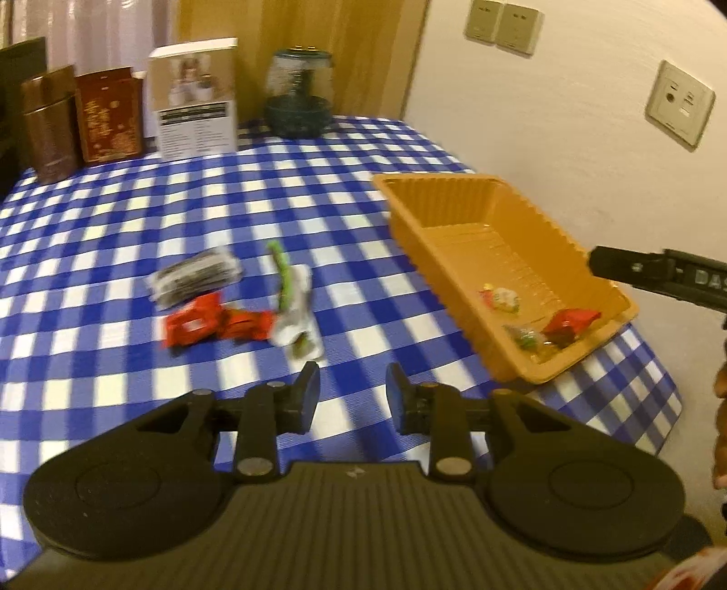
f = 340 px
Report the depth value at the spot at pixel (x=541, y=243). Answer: Relative to the camera, the spot at pixel (x=541, y=243) sits at a depth of 381 millimetres.
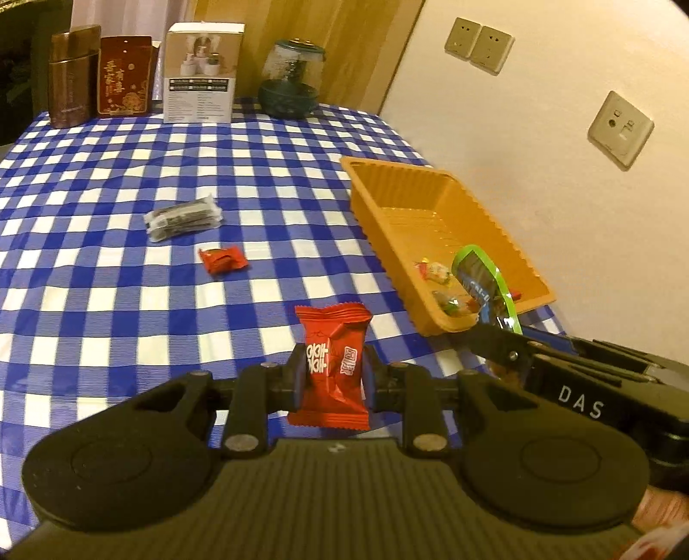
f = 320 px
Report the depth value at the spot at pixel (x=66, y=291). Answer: Relative to the camera, the spot at pixel (x=66, y=291) sits at a depth of 234 millimetres.
